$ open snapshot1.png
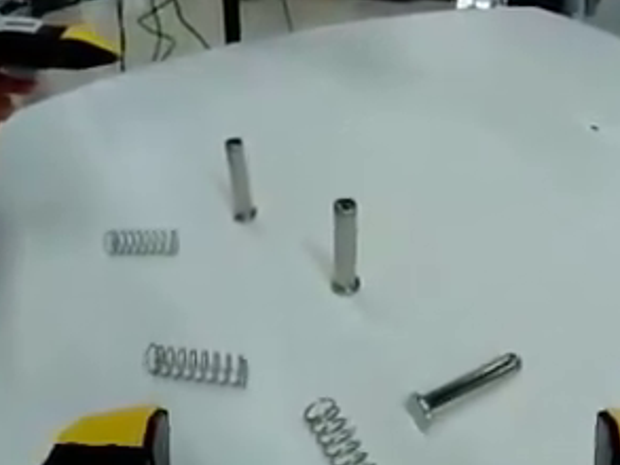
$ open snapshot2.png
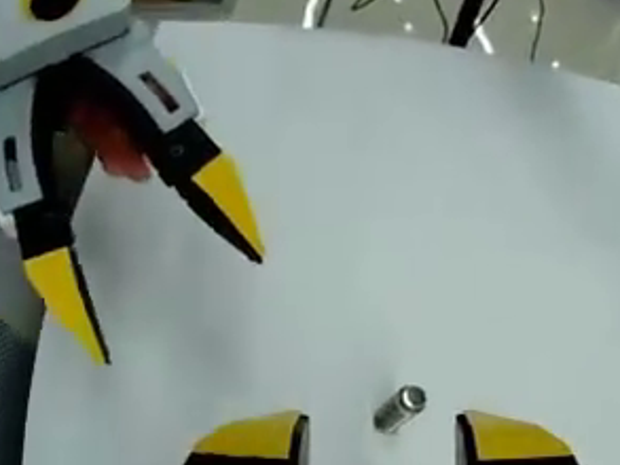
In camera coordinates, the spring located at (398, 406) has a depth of 0.210 meters.
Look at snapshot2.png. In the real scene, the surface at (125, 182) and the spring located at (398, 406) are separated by 0.260 meters, point to point.
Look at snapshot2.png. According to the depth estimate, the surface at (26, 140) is 0.154 meters from the camera.
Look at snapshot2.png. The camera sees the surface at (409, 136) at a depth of 0.397 meters.
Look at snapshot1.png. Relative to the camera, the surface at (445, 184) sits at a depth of 0.333 meters.
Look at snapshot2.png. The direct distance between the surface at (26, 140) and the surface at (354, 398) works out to 0.220 meters.
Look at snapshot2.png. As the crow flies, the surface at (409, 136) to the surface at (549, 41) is 2.414 meters.
